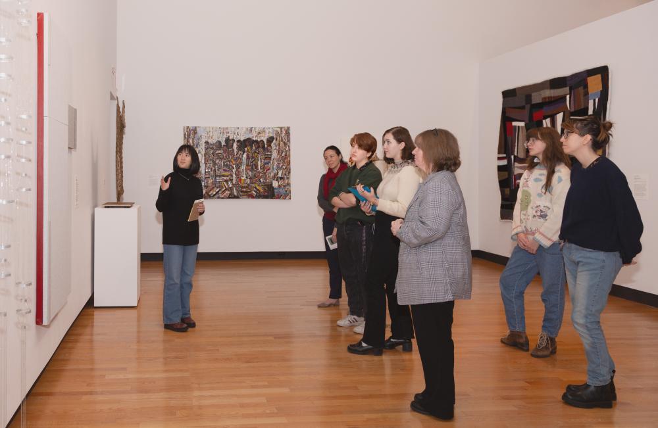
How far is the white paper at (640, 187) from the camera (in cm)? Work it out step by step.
Edge pixels: (639, 174), (639, 199)
Actual size ≈ 28.9 cm
Size in the image = 199 − 174 = 25 px
Focal length ≈ 640 px
Distance from the camera = focal length × actual size / size in the image = 640 × 28.9 / 25 = 739.8 cm
